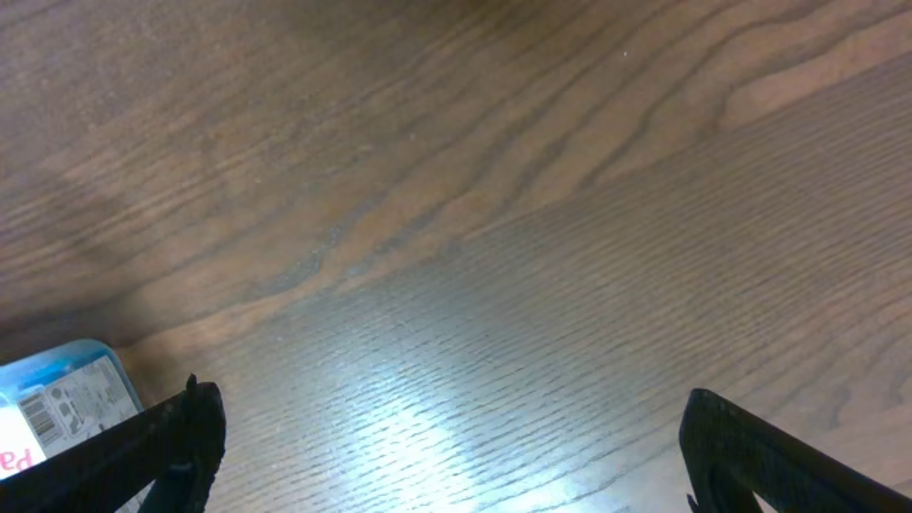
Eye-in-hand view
Measure the gap from the fingertips to the barcode located at (33, 406). No need to be exact. 222mm
